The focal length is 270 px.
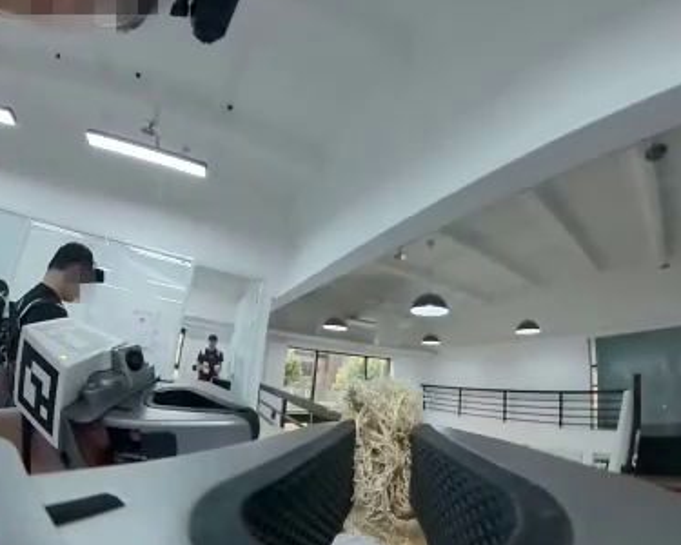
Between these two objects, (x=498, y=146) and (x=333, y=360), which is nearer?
(x=498, y=146)

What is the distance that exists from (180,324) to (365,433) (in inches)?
143.88

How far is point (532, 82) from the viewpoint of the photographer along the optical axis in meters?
0.938

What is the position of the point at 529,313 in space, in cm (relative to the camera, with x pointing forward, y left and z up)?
(491.1, -396.7, -82.6)

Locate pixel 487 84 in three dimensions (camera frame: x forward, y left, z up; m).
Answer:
(1.208, -0.750, 1.043)

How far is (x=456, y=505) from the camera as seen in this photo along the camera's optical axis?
0.063 meters

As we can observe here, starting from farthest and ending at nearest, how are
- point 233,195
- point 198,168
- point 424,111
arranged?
point 233,195
point 198,168
point 424,111

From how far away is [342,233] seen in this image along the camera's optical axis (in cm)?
229.8

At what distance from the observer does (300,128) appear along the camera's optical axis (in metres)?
2.862

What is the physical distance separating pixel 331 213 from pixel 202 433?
2607mm

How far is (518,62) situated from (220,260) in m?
3.508

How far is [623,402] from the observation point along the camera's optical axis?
2604mm

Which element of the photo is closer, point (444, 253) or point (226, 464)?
point (226, 464)

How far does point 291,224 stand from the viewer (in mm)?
3921

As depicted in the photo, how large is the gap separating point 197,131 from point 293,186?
4.528 feet

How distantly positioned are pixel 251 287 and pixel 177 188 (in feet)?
5.460

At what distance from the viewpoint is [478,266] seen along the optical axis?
444.6cm

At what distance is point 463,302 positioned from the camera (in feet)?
19.098

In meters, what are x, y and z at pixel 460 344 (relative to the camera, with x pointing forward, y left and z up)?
(6.003, -2.842, -1.713)

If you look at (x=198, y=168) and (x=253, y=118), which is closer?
(x=198, y=168)

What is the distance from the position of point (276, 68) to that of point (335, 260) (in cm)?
186.7

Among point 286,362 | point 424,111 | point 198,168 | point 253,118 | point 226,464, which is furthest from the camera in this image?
point 286,362

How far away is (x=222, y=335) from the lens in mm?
4841
